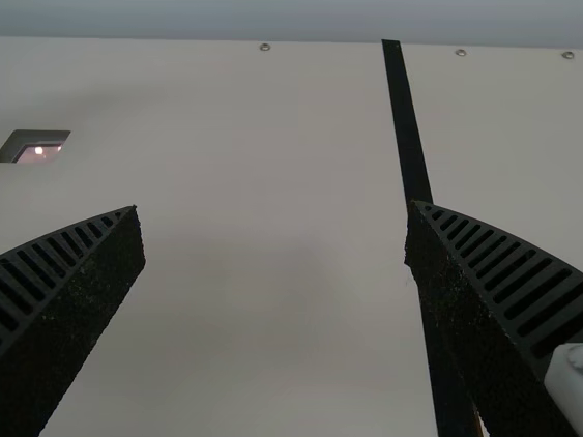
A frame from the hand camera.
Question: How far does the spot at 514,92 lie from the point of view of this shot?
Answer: The spot at 514,92 appears at a camera distance of 46.1 cm.

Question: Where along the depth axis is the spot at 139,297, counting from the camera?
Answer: From where the picture was taken, the spot at 139,297 is about 30.6 cm away.

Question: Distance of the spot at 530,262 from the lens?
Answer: The camera depth at the spot at 530,262 is 8.3 cm.

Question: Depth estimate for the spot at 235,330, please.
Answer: The spot at 235,330 lies at roughly 28.8 cm from the camera.

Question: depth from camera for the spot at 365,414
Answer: The distance from the camera to the spot at 365,414 is 25.1 cm.

